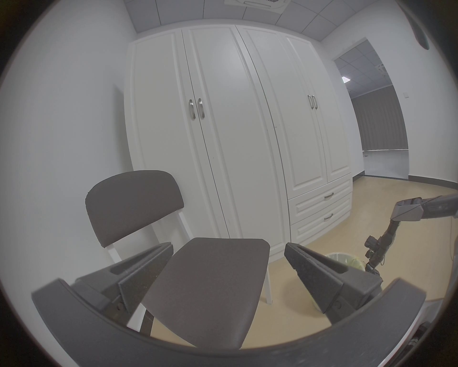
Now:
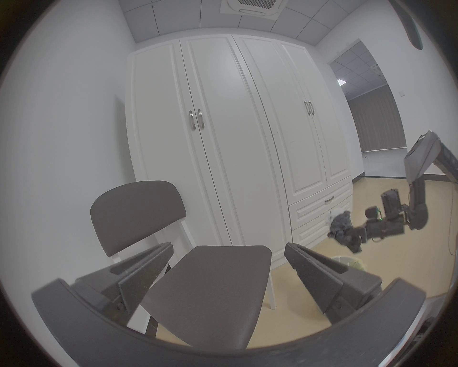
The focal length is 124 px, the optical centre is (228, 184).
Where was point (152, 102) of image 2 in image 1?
[151, 91]
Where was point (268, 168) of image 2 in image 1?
[268, 160]
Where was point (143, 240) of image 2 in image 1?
[140, 231]
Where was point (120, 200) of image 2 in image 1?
[117, 189]
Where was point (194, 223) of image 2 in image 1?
[191, 214]
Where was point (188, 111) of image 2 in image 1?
[188, 101]
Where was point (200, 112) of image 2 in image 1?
[200, 102]
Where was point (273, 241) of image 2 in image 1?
[272, 235]
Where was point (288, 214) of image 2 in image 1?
[288, 209]
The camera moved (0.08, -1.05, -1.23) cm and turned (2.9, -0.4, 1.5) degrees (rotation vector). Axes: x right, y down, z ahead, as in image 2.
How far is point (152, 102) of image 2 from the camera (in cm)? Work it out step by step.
In image 1: (151, 91)
Lens distortion: too large to triangulate
Depth ~ 54.5 cm
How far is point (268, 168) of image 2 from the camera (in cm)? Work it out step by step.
In image 1: (268, 160)
Lens distortion: small
Corrected for the turn = (268, 160) rotated by (-2.9, 0.4, -1.5) degrees = (268, 165)
Shift in y = 165 - 168 = -3 px, too small to triangulate
Depth ~ 68.4 cm
